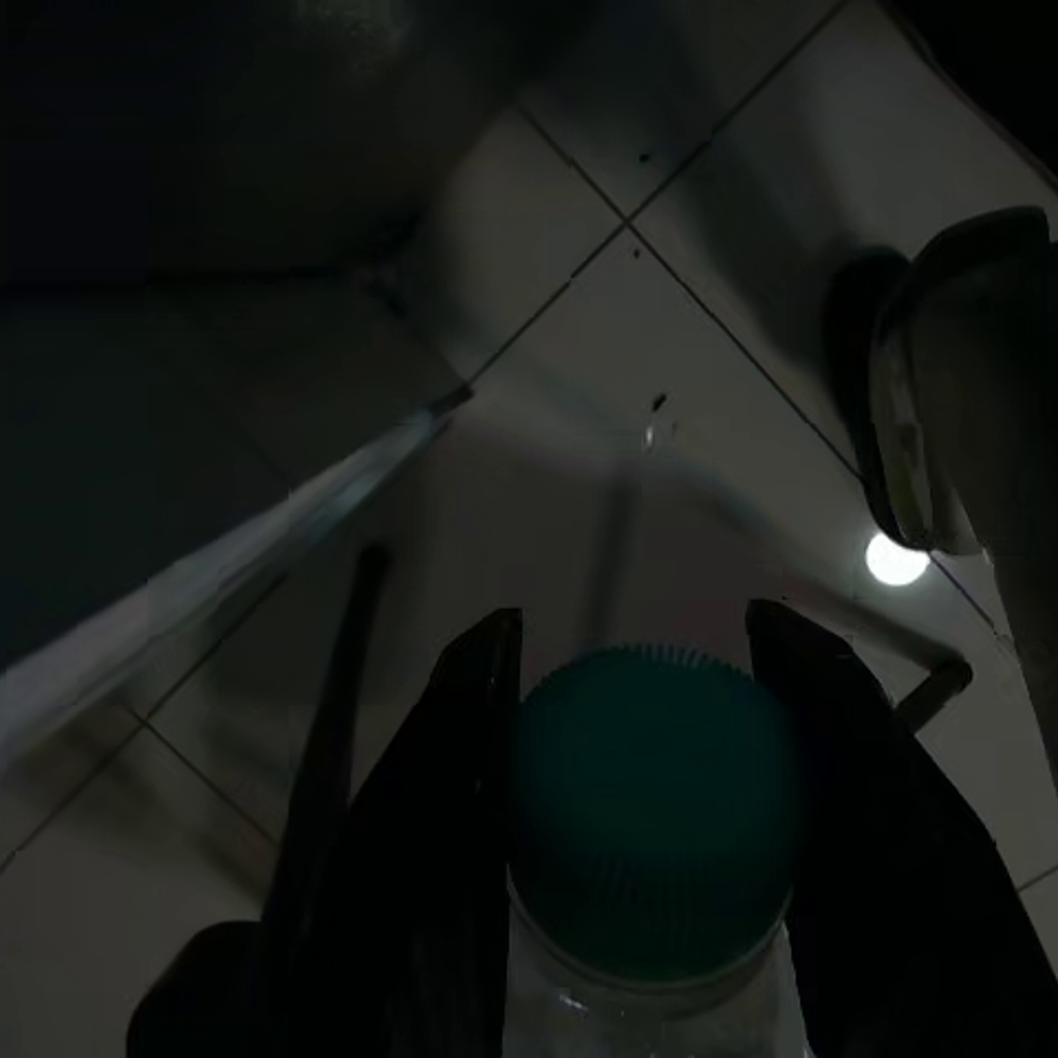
Prompt: Tell me how wide the green ribbed cap is.
Response: 1.0 inches

Prompt: please estimate depth for the green ribbed cap
Response: 2.9 inches

